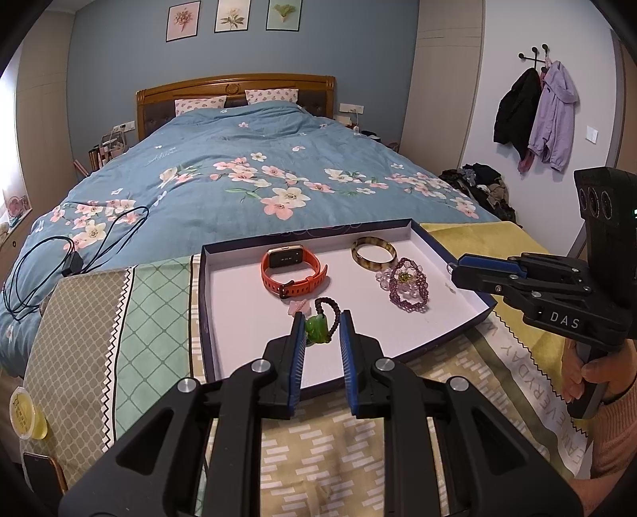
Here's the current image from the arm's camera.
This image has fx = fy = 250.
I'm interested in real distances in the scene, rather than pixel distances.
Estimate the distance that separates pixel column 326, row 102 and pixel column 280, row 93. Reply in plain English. The vector from pixel column 326, row 102 to pixel column 280, row 93 has a length of 47.8 centimetres.
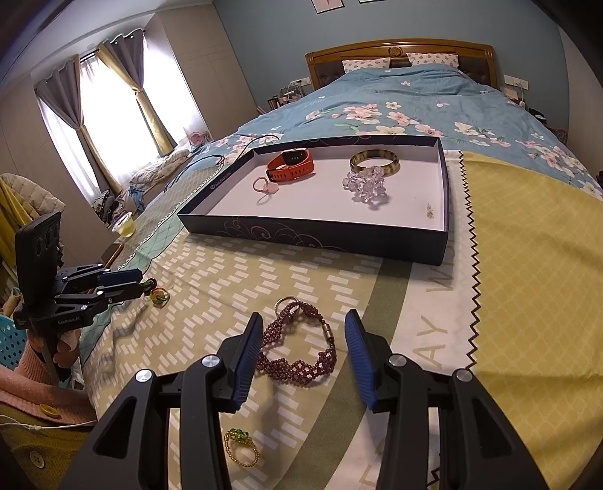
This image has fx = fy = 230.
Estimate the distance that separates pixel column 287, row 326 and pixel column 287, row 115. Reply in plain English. The vector from pixel column 287, row 326 to pixel column 287, row 115 has a length of 123.6 centimetres.
